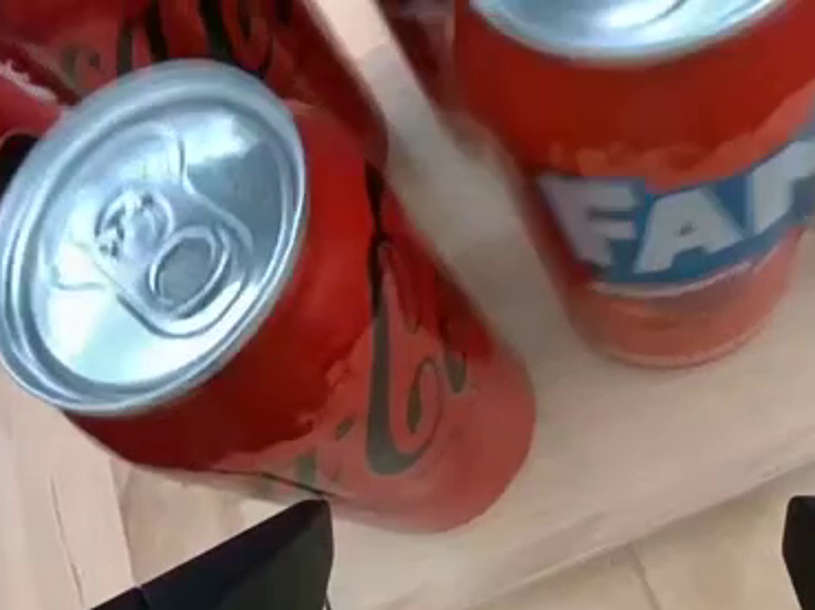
| wrist-cam fingertip alignment to the red can at [227, 309] | 4.5 centimetres left; 3.4 centimetres up |
| the orange can at [644, 100] alignment move from the gripper's centerline | 0.9 centimetres right; 6.0 centimetres up |
| tool tip to the orange can at [644, 100] along axis | 0.8 centimetres |
